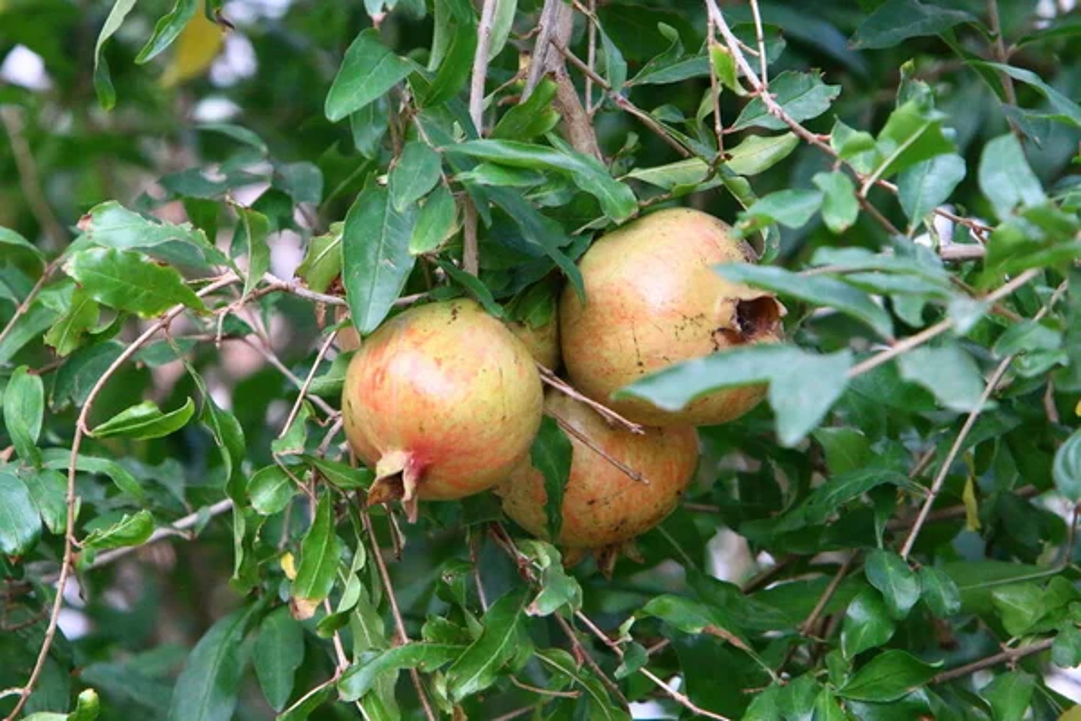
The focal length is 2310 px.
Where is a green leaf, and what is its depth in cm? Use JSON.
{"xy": [748, 368], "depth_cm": 70.0}
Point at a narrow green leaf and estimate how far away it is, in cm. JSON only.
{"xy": [813, 292], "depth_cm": 73.0}
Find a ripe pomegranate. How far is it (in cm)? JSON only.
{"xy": [663, 314], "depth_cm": 87.3}
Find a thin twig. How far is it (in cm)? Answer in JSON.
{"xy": [993, 660], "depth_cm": 98.2}
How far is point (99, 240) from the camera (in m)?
0.88
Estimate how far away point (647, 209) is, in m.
0.92
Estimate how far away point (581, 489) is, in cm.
92.6
